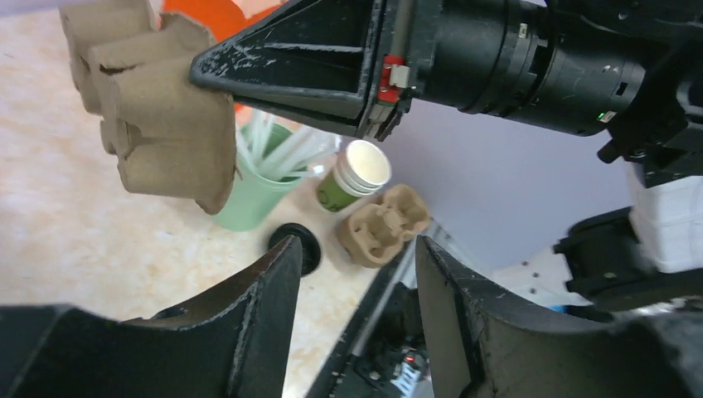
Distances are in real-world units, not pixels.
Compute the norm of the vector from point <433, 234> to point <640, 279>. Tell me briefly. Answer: Somewhere around 49 centimetres.
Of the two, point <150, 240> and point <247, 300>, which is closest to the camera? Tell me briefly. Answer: Point <247, 300>, by the look of it.
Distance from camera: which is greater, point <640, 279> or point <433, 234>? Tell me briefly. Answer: I think point <433, 234>.
